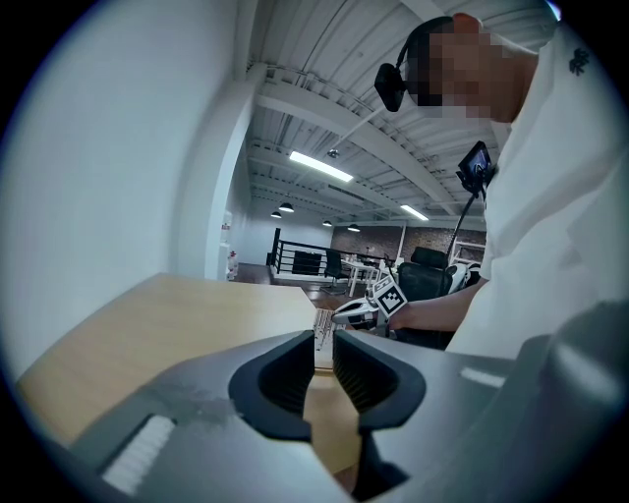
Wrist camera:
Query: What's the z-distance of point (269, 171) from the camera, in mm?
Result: 4158 mm
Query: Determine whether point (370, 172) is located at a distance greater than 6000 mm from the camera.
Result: nope
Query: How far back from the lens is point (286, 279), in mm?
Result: 3719 mm
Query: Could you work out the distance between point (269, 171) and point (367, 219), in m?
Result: 3.452 m
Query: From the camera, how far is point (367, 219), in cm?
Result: 464.3 cm
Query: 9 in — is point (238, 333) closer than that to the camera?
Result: nope
